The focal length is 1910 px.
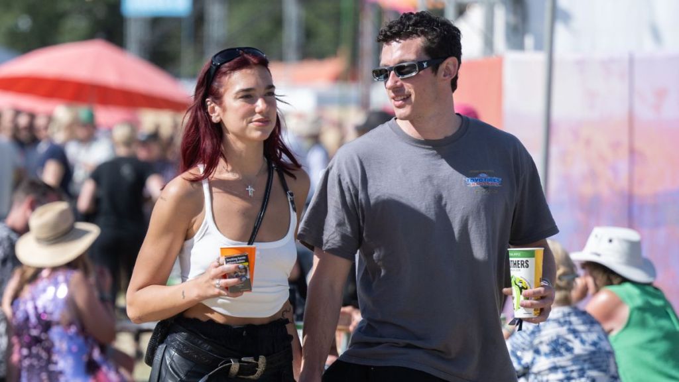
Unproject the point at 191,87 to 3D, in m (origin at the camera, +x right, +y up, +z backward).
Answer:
(-3.90, 2.71, -50.25)

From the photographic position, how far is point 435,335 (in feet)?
20.6

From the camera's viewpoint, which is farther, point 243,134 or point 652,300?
point 652,300

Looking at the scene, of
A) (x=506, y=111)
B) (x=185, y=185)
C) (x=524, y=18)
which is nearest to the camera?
(x=185, y=185)

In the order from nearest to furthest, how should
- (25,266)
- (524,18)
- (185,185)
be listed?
(185,185) → (25,266) → (524,18)

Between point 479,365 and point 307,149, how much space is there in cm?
2719

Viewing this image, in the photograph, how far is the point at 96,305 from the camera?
32.7 feet

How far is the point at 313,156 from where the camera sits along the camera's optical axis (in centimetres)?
2542

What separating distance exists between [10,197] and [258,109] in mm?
11176

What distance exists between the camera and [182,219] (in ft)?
20.4

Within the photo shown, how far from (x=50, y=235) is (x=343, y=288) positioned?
4313 millimetres

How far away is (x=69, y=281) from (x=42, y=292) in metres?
0.15

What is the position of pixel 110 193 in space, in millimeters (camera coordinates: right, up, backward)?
(-2218, -29, -18484)

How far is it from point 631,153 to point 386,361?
24.4ft

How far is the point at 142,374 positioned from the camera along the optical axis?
16562mm

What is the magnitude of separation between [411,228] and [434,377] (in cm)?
50

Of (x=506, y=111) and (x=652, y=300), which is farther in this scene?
(x=506, y=111)

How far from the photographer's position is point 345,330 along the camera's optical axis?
904 cm

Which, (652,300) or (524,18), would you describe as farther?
(524,18)

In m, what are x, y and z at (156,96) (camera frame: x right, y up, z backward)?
(-2.24, 1.15, -23.33)

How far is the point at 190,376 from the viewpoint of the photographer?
20.5 feet

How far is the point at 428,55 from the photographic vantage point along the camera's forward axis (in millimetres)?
6535

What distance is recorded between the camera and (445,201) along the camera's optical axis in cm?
635
